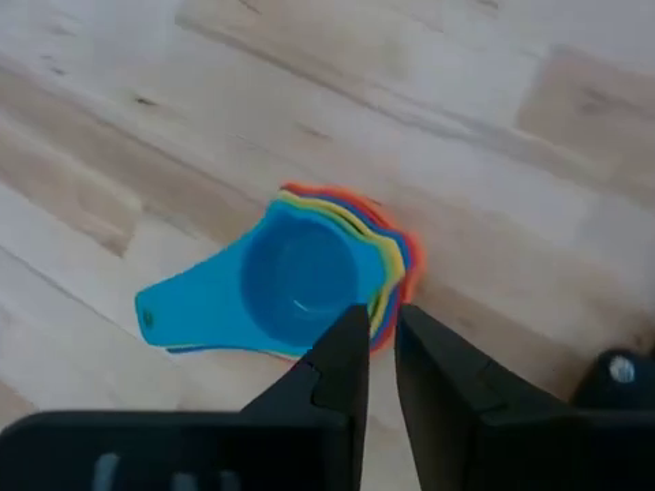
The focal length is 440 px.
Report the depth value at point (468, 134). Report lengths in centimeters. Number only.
23.0

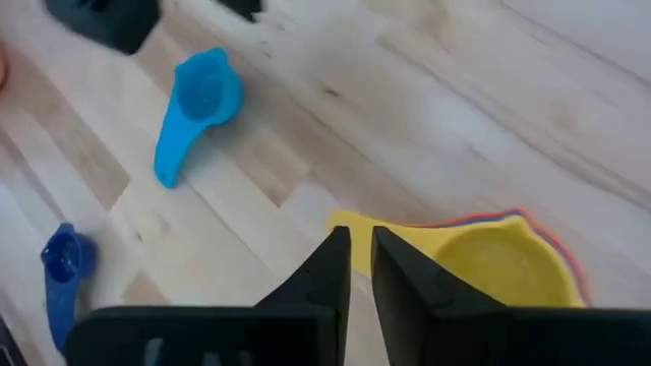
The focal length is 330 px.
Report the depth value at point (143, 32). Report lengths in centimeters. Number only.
16.5

